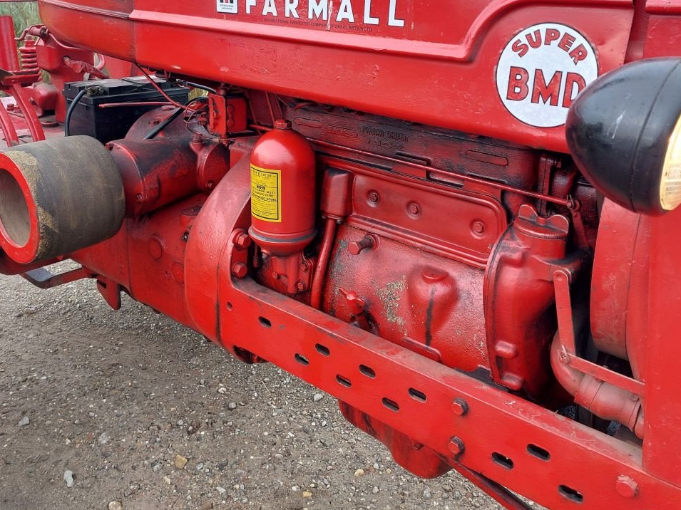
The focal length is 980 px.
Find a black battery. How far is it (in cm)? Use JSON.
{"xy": [113, 94], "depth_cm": 207.4}
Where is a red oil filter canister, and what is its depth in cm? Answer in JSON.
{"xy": [283, 191], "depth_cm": 160.6}
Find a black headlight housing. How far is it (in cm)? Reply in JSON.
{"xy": [647, 131], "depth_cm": 100.1}
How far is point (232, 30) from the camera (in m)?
1.546
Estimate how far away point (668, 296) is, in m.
1.176
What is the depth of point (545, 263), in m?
1.378
